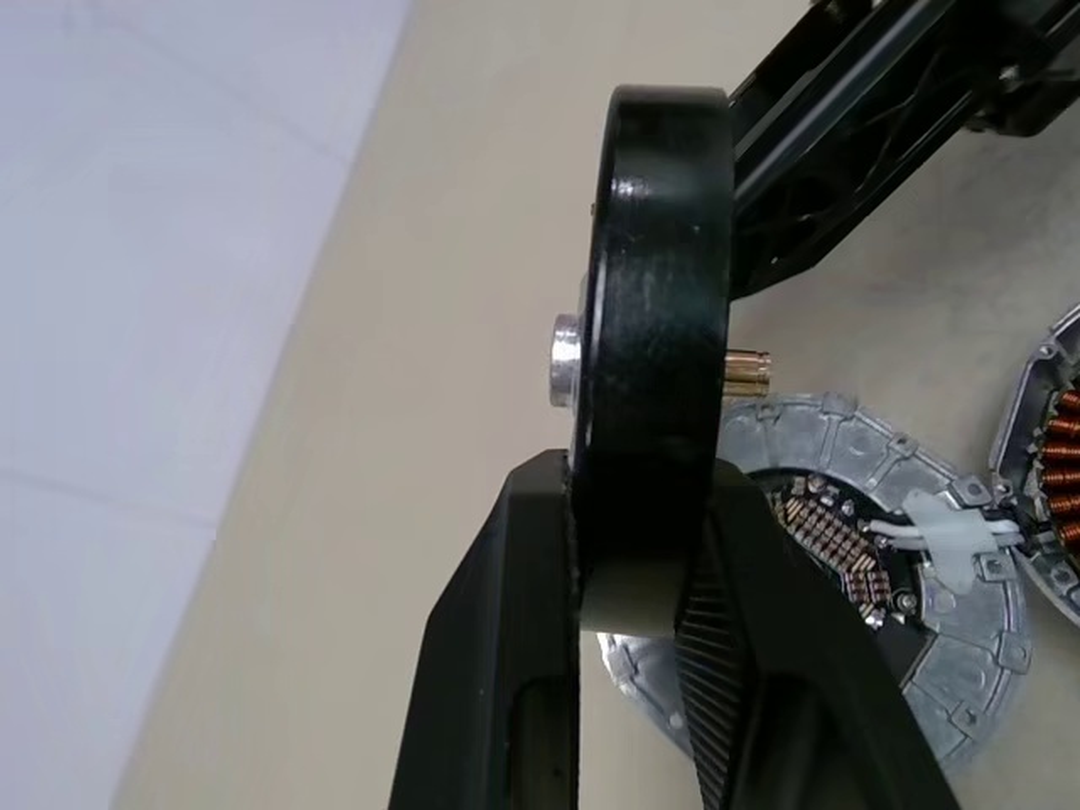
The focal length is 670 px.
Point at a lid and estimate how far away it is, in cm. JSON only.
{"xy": [834, 471], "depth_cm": 15.8}
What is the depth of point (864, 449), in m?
0.16
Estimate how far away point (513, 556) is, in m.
0.07
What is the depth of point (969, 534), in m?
0.15
